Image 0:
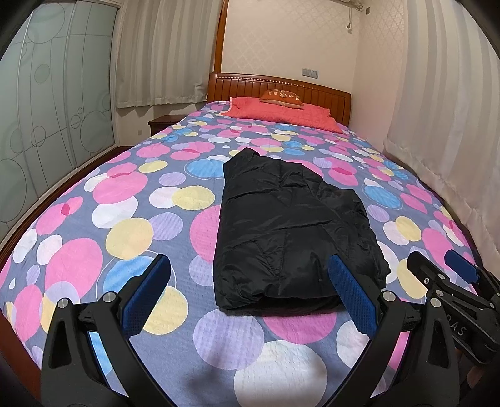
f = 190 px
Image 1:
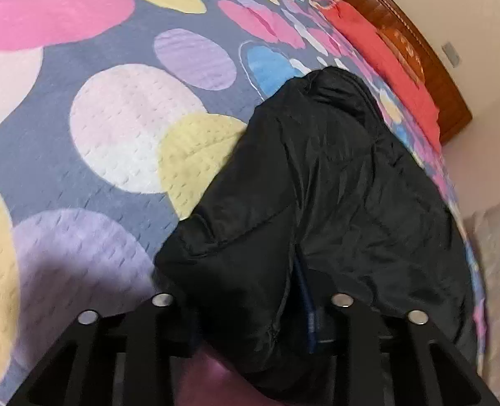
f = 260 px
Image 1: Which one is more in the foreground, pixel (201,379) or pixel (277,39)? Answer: Pixel (201,379).
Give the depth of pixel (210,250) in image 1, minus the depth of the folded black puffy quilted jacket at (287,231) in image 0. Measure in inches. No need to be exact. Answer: -5 in.
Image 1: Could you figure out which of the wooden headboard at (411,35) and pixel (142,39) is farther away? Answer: The wooden headboard at (411,35).
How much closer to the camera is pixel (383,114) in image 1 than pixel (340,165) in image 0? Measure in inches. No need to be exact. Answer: 6 in.
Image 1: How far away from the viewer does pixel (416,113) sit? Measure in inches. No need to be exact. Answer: 39 in.
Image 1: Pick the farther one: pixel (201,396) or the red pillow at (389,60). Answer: The red pillow at (389,60).
